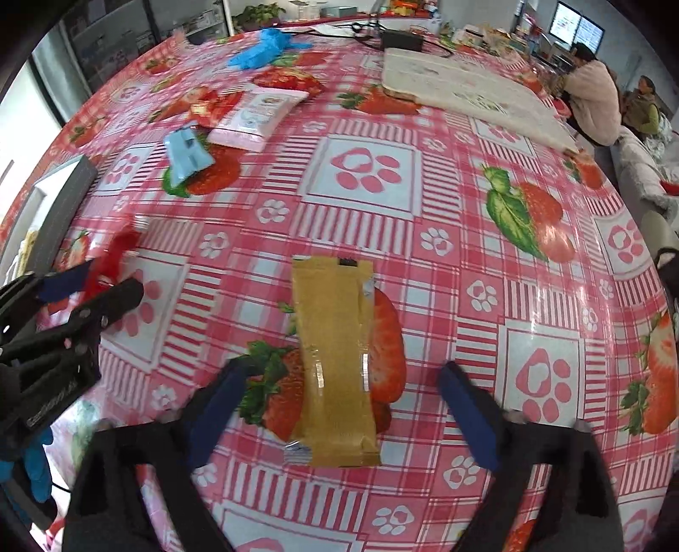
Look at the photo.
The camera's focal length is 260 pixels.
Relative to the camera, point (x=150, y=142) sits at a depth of 7in.
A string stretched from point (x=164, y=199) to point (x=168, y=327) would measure 4in.
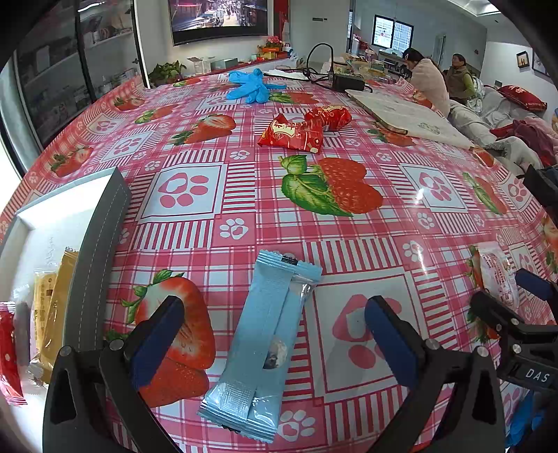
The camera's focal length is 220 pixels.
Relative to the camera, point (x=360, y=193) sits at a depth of 6in.
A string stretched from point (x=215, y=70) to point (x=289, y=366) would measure 99in.
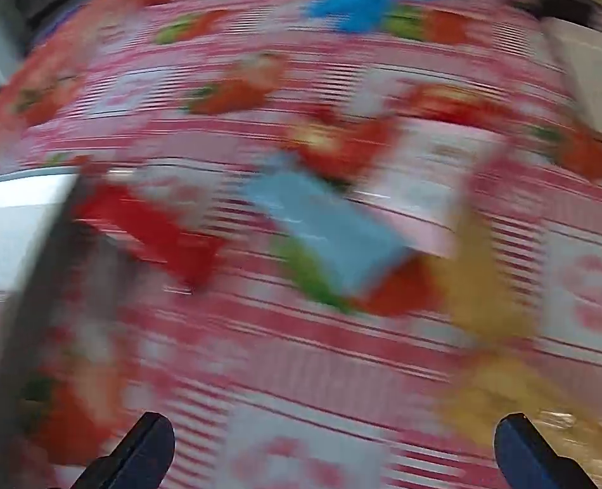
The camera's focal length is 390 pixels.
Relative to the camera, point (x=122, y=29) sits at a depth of 16in.
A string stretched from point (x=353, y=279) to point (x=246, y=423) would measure 3in.
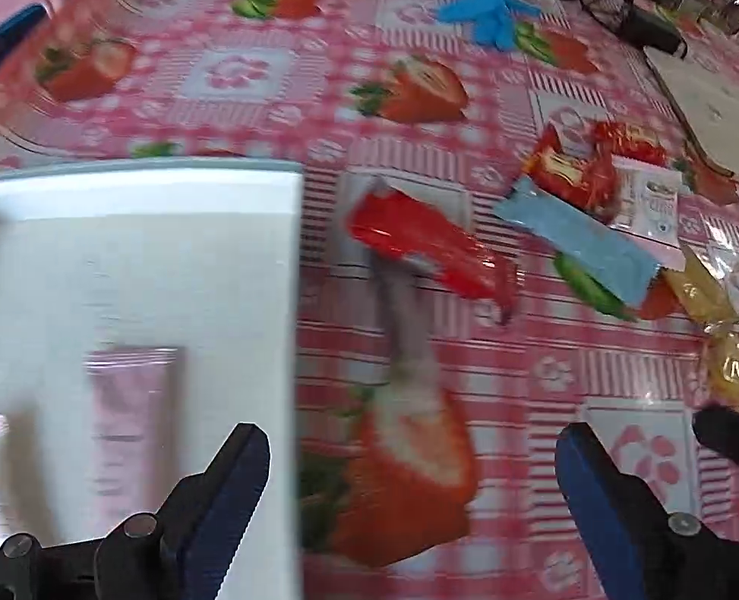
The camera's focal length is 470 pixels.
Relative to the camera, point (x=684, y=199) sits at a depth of 11in.
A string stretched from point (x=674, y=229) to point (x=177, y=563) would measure 11in.
